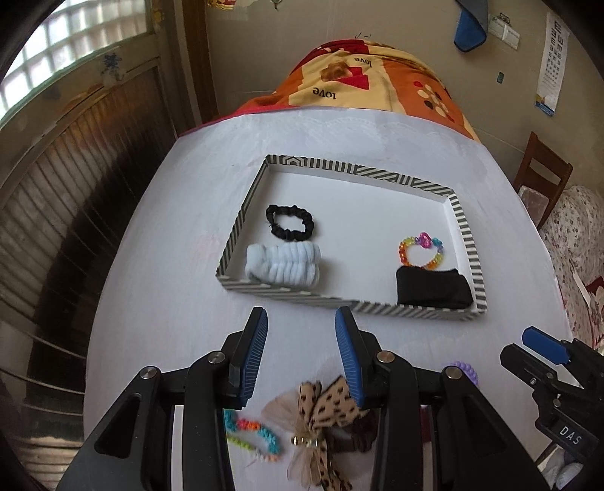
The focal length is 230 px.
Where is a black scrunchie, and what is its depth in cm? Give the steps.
Pixel: (273, 210)
Edges: (269, 222), (314, 223)
Size in the image = sqrt((314 - 269)**2 + (223 - 222)**2) = 45 px
Physical size ~ 5.9 cm
Depth = focal length * physical size / size in the image = 230 * 5.9 / 45 = 30.2 cm
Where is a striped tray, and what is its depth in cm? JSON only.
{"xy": [361, 174], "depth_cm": 35.8}
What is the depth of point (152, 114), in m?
0.423
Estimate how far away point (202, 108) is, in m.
0.616
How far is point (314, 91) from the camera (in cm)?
41.7
